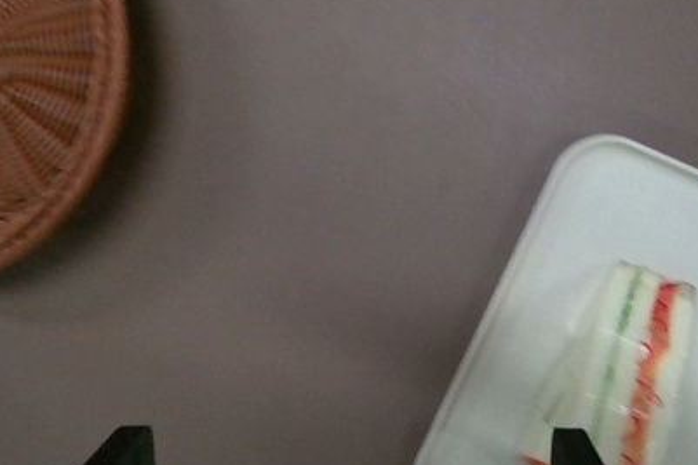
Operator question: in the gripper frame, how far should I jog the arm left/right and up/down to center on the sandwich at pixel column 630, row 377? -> Shift 13.2 cm right and 6.4 cm down.
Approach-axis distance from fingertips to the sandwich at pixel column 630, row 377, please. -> I'd say 18.9 cm.
